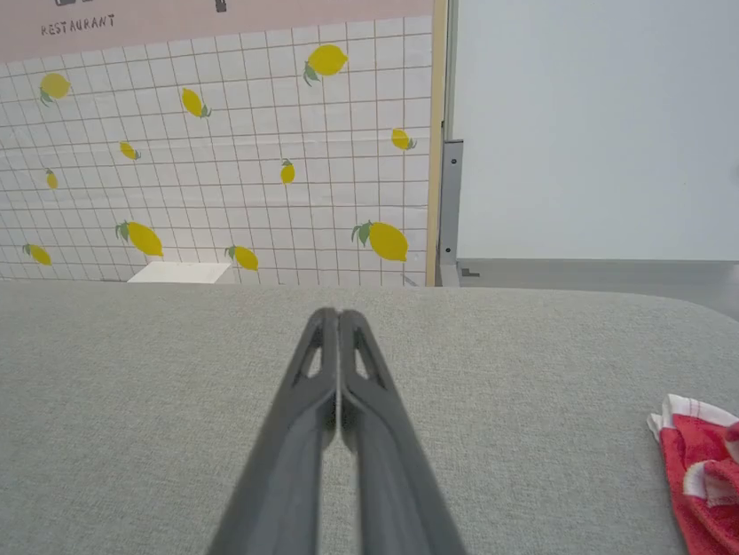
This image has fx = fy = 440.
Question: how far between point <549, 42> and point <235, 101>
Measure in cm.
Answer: around 57.8 centimeters

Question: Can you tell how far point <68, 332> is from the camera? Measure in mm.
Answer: around 366 millimeters

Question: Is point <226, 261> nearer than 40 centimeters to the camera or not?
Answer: no

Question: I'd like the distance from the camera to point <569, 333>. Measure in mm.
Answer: around 364 millimeters

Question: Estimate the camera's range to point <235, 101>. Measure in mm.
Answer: around 768 millimeters

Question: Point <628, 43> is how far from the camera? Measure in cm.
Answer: around 81.4 centimeters

